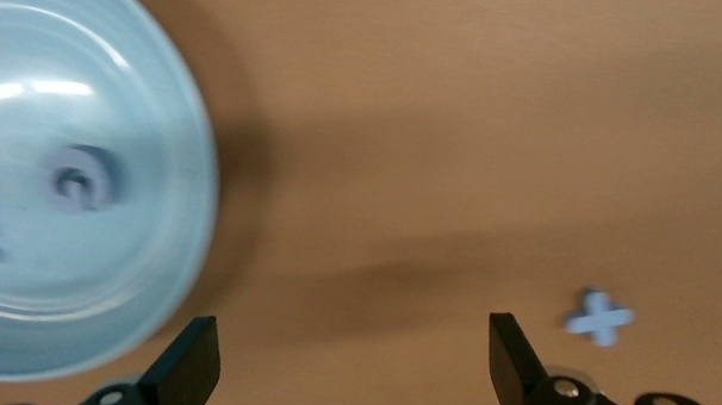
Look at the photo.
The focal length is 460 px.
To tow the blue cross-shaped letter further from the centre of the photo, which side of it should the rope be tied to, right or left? Right
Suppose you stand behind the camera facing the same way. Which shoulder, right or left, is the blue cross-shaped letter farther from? Left
